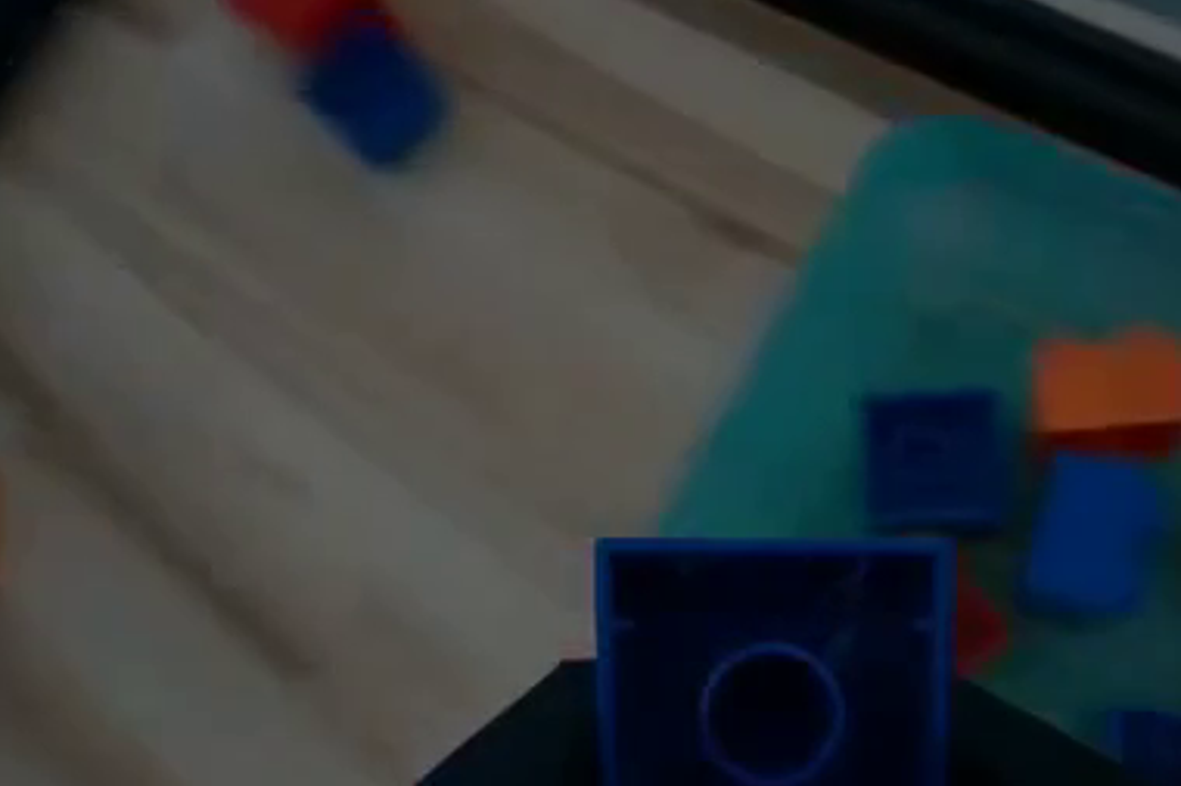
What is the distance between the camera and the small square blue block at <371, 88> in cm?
31.1 centimetres
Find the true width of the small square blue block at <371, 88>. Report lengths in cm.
4.0 centimetres
